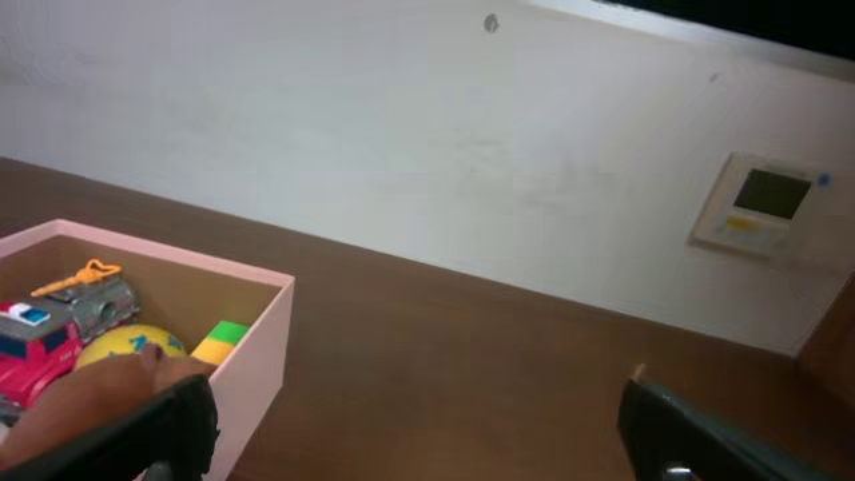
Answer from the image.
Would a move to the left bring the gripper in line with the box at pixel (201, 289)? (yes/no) yes
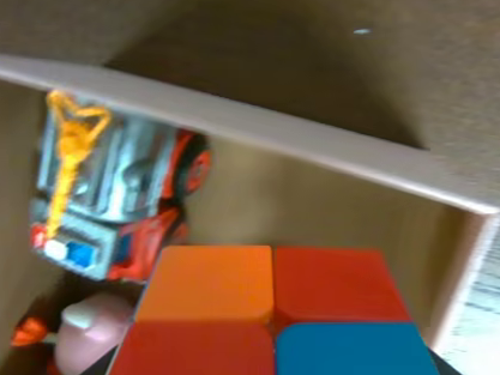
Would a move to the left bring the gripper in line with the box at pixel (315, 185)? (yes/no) no
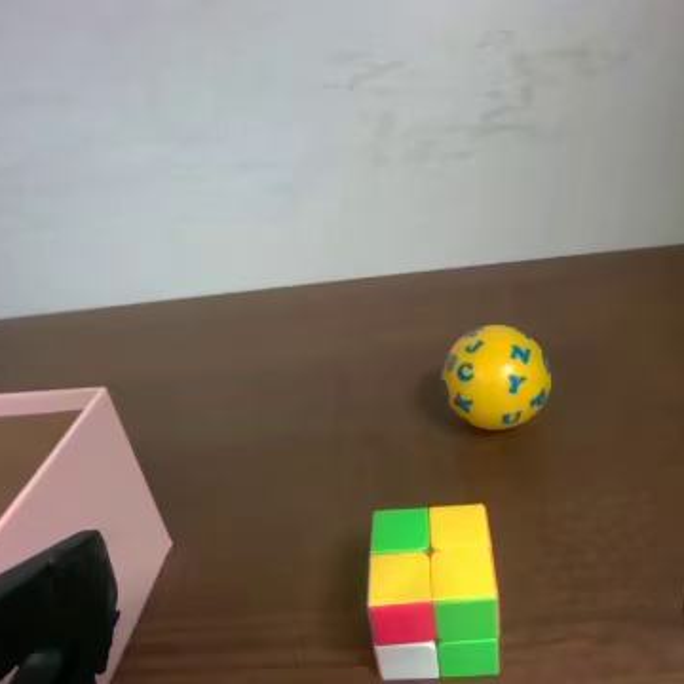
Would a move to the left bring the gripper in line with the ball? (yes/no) no
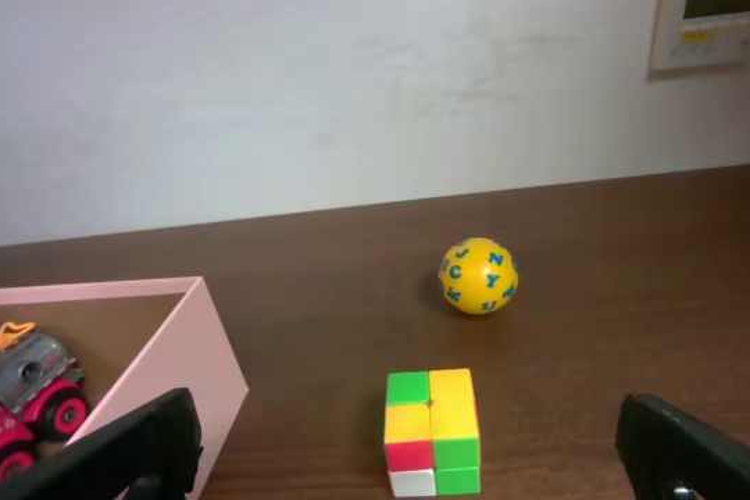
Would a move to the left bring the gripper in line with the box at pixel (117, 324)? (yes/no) yes
